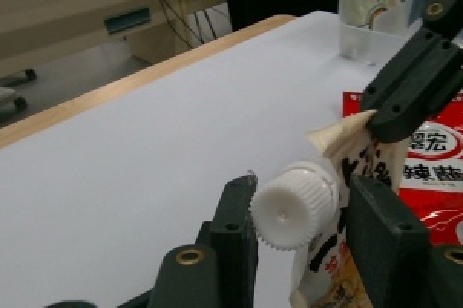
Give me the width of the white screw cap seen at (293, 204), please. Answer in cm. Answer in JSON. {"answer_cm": 1.7}
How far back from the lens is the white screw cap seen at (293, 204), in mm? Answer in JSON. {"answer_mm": 82}
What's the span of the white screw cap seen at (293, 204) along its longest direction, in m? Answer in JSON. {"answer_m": 0.026}
